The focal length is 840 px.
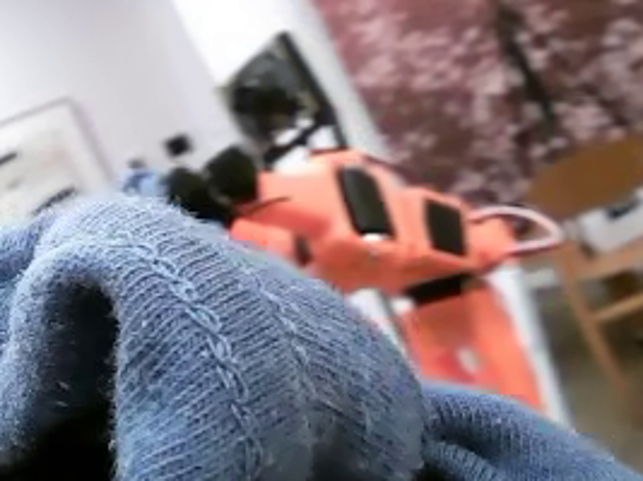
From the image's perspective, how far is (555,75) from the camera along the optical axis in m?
2.285

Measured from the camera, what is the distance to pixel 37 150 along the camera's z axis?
300.4cm

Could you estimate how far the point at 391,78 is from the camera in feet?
8.648

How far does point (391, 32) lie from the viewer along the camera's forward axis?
2558mm

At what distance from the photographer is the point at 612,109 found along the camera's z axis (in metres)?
2.233
